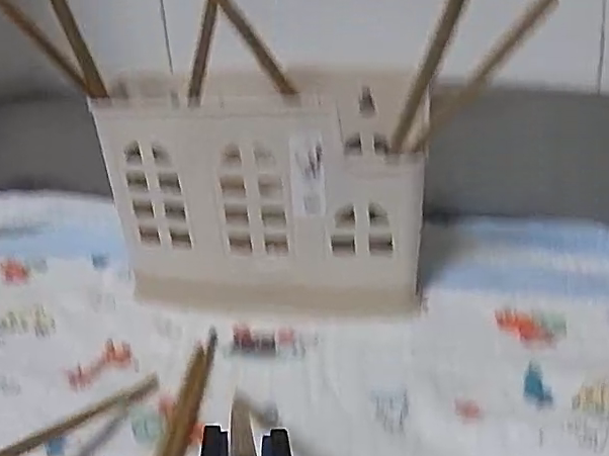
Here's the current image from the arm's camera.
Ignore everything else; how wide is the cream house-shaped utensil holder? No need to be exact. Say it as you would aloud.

seven inches

